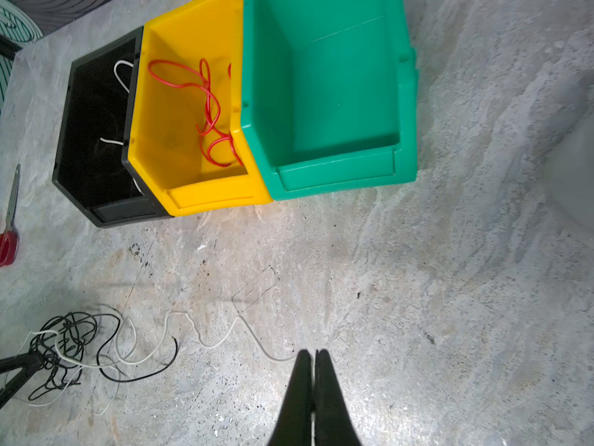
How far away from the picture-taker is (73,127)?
0.30 m

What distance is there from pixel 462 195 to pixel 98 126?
410 mm

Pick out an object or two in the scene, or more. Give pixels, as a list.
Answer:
- red cable (211, 104)
- white cable (115, 68)

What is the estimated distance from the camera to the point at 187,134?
0.950 feet

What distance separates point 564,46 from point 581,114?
5.4 centimetres

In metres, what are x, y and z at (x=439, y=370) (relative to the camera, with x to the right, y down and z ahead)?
(0.105, 0.101, 0.179)

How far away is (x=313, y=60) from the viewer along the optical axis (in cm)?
26.1

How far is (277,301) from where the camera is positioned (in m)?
0.24

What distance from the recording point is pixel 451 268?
0.18 m

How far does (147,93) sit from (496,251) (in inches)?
12.99

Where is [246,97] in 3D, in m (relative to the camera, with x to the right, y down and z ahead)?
(-0.037, -0.087, 0.189)

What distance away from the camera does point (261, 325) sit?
243 mm

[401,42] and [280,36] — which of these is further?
[280,36]

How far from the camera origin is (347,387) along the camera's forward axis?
0.666ft

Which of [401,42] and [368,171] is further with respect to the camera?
[368,171]

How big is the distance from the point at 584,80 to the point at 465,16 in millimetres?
104

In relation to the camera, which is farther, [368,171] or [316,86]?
[316,86]

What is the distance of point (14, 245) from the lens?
1.476 feet
